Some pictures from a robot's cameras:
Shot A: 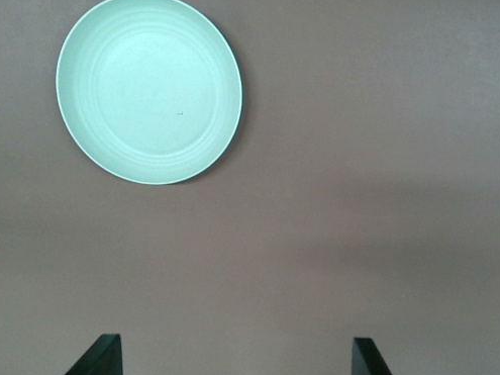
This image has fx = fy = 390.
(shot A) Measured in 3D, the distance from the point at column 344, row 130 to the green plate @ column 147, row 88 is 25.9 cm.
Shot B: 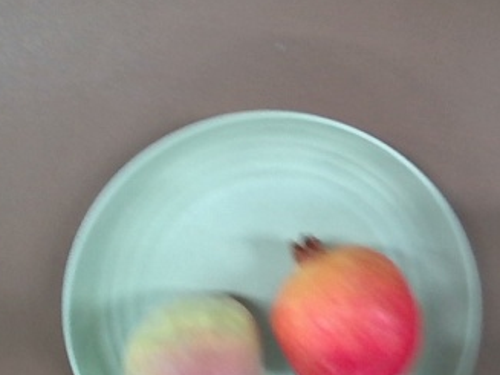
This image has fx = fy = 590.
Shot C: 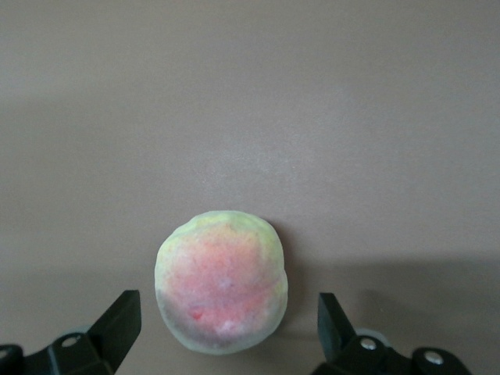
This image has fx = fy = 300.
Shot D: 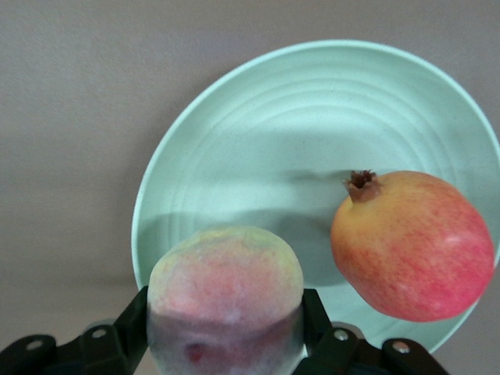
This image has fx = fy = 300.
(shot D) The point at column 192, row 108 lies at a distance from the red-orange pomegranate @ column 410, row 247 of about 12.1 cm.
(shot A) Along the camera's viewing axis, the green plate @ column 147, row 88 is 50.7 cm out.
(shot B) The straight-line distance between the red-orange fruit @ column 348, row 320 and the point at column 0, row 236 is 20.5 cm.
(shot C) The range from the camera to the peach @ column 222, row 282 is 13.9 cm.
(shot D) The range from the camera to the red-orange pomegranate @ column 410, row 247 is 13.6 cm.
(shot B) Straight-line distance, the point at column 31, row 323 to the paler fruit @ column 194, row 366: 12.2 cm.
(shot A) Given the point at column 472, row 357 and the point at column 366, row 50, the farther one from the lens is the point at column 472, row 357.
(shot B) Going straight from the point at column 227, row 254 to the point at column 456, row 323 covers 13.8 cm.
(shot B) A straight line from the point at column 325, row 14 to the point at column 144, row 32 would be 9.8 cm long.
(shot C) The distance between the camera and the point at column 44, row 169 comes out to 26.1 cm.
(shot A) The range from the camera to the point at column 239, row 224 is 54.9 cm.
